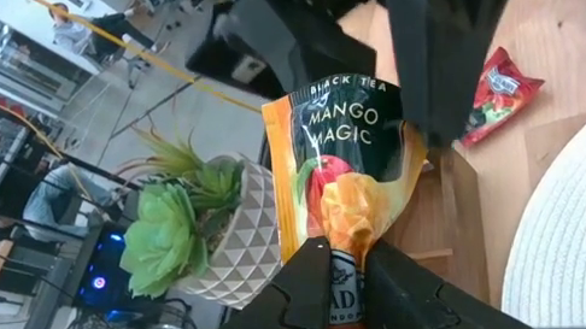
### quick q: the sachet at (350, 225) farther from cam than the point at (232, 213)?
No.

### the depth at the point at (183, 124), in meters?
The camera is 3.391 meters from the point at (183, 124).

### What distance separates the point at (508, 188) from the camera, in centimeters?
It's 28.4 centimeters away.

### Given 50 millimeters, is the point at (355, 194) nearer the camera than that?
No.

